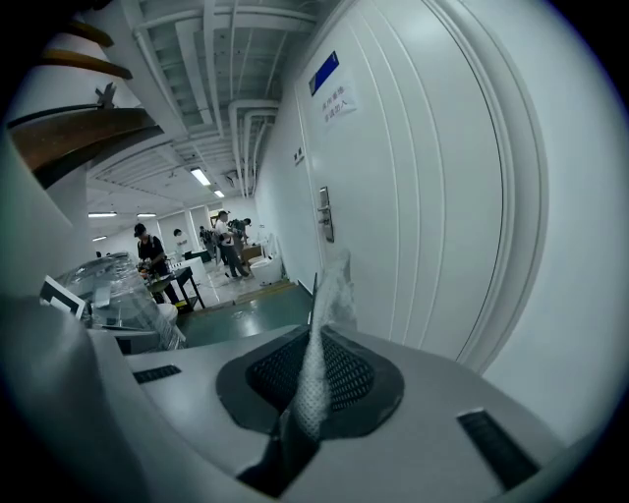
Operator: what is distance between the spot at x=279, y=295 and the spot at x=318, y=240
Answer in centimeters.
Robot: My estimate is 122.3 centimeters.
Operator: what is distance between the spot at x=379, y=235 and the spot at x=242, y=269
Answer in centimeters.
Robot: My estimate is 369.1 centimeters.
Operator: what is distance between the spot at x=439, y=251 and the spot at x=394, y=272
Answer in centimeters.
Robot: My estimate is 20.5 centimeters.
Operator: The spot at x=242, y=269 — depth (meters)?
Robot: Roughly 3.542 meters from the viewpoint.
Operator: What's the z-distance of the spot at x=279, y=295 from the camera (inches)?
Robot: That's 77.4 inches.
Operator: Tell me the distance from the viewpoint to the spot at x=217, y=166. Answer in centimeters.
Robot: Looks like 292.4 centimeters.
